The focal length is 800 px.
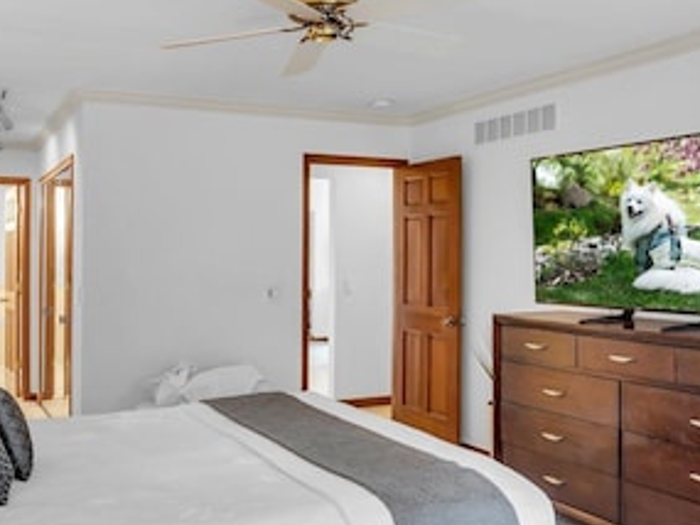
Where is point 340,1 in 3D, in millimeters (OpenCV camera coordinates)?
(-42, -934, 2858)

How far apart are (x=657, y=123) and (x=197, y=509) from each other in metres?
3.20

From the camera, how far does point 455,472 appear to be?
2.42 m

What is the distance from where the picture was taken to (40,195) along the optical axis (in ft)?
22.8

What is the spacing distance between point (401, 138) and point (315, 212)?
4.03m

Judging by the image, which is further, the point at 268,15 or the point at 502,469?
the point at 268,15

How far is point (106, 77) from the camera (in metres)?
4.67

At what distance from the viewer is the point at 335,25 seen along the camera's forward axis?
2.97m

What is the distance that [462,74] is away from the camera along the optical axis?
4.77m

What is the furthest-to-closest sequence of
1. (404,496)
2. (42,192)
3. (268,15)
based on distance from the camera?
(42,192)
(268,15)
(404,496)

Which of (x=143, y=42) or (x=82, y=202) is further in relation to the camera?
(x=82, y=202)

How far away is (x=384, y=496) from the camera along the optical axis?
2.20 m

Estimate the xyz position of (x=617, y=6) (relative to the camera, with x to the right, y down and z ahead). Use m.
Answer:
(1.14, -1.11, 3.53)

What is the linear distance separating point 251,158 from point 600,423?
302cm

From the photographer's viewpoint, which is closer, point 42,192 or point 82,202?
point 82,202

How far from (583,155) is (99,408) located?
10.8 feet

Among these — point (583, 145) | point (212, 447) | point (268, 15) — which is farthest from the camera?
point (583, 145)

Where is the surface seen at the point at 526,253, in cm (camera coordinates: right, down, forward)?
(108, -5, 502)

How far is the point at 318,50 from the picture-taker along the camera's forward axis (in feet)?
10.8

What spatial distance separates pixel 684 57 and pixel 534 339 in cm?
158

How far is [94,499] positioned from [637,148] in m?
2.92

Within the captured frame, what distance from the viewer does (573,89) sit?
186 inches

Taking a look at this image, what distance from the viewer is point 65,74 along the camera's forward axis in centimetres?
459
